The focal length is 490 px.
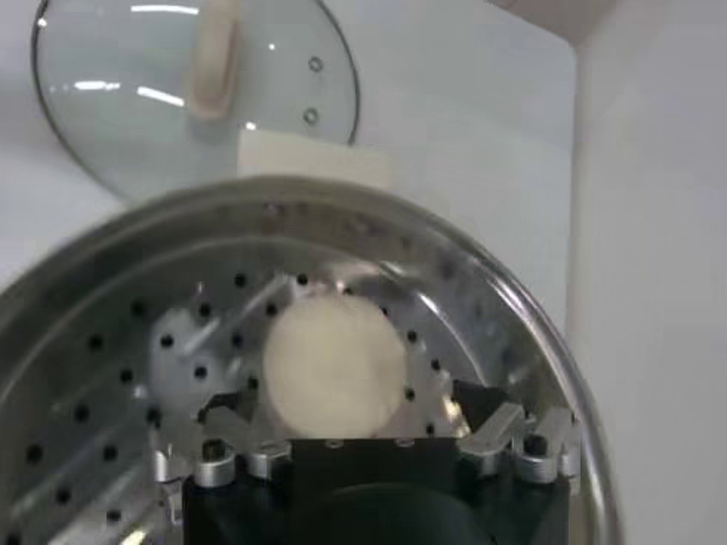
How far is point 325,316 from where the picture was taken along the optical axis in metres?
0.235

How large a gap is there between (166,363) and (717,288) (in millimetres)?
427

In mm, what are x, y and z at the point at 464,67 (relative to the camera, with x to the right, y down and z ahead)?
(111, -227, 551)

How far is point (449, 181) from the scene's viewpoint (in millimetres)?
512

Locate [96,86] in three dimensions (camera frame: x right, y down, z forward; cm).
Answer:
(-22.6, -15.7, 40.1)

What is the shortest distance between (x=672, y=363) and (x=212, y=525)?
1.412ft

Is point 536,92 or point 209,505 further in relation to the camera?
point 536,92

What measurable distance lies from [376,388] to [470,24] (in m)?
0.492

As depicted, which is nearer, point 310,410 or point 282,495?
point 282,495

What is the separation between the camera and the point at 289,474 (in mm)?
146

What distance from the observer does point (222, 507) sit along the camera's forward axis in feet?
0.434

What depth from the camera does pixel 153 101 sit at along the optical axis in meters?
0.416

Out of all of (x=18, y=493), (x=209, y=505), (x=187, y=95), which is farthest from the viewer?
(x=187, y=95)

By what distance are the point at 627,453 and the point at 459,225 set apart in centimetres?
25.9

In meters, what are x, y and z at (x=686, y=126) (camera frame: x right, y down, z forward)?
(0.301, -0.136, 0.473)

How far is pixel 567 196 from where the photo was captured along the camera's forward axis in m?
0.567

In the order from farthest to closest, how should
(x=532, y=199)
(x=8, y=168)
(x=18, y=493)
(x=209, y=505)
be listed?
1. (x=532, y=199)
2. (x=8, y=168)
3. (x=18, y=493)
4. (x=209, y=505)

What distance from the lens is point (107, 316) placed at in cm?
23.0

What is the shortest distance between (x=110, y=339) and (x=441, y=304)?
0.573 feet

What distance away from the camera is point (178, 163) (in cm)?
41.2

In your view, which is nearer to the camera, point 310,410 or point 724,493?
point 310,410

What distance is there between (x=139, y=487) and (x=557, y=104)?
0.581 m

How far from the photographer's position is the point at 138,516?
0.218 m
